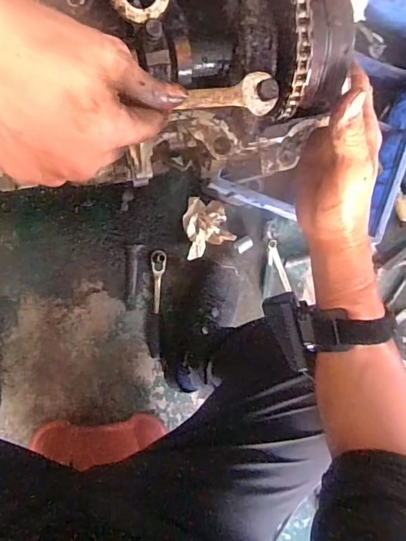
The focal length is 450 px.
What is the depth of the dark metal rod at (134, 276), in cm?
83.2
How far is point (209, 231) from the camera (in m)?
0.807
